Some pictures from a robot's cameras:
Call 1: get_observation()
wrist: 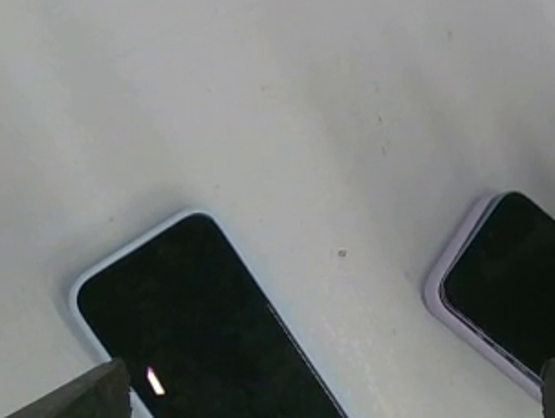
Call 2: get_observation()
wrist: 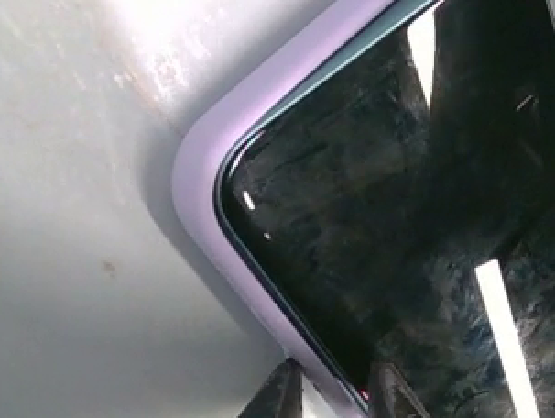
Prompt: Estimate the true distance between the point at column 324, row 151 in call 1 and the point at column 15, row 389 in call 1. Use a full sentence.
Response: From the point at column 324, row 151 in call 1 to the point at column 15, row 389 in call 1 it is 17.6 centimeters.

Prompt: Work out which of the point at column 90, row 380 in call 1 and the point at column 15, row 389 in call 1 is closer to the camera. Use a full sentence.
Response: Weighing the point at column 90, row 380 in call 1 against the point at column 15, row 389 in call 1 for camera distance, the nearer is the point at column 90, row 380 in call 1.

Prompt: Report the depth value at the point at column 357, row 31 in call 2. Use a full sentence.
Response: Along the camera's viewing axis, the point at column 357, row 31 in call 2 is 12.5 centimeters out.

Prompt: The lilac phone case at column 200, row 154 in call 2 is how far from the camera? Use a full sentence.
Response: The camera's distance to the lilac phone case at column 200, row 154 in call 2 comes out to 11.8 centimeters.

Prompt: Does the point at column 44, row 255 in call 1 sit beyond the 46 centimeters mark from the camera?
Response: no

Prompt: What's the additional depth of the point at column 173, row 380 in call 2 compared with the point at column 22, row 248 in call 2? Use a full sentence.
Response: The depth of the point at column 173, row 380 in call 2 exceeds that of the point at column 22, row 248 in call 2 by 2.1 centimeters.

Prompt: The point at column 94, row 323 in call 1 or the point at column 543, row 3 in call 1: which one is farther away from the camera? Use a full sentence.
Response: Between the point at column 94, row 323 in call 1 and the point at column 543, row 3 in call 1, the one lying at greater depth is the point at column 543, row 3 in call 1.

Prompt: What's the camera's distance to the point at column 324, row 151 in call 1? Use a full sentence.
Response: Relative to the camera, the point at column 324, row 151 in call 1 sits at a depth of 35.4 centimeters.

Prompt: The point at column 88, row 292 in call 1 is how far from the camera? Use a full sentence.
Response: Measured from the camera, the point at column 88, row 292 in call 1 is 30.2 centimeters away.

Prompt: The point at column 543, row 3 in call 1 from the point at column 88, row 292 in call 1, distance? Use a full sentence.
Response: The segment joining the point at column 543, row 3 in call 1 and the point at column 88, row 292 in call 1 has a length of 29.2 centimeters.

